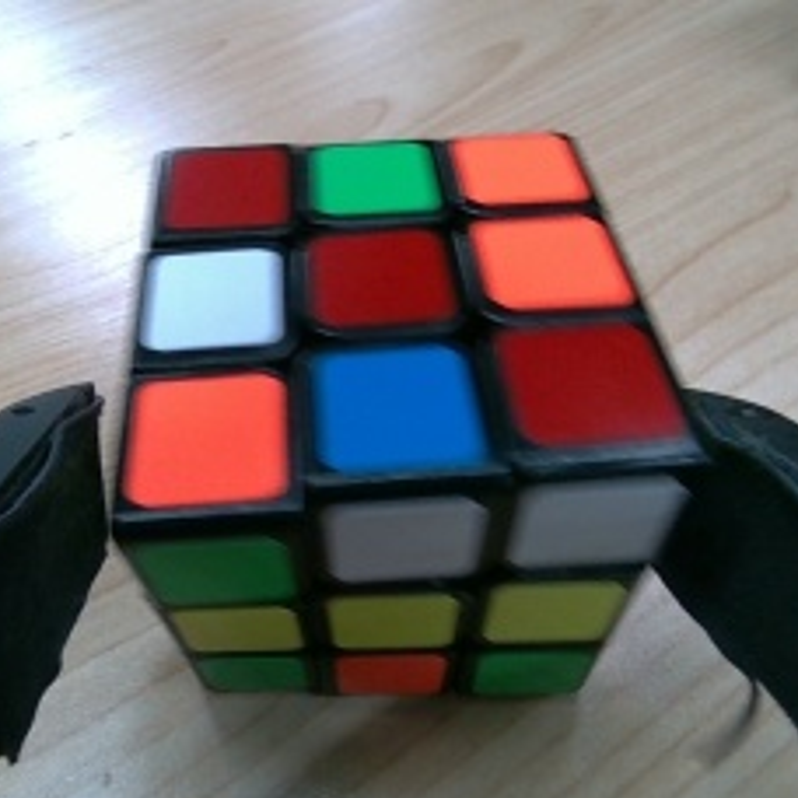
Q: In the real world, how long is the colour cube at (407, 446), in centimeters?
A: 7.4 cm
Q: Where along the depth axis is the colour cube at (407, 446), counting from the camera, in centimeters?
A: 6.6 cm
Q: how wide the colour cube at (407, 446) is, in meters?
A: 0.050 m
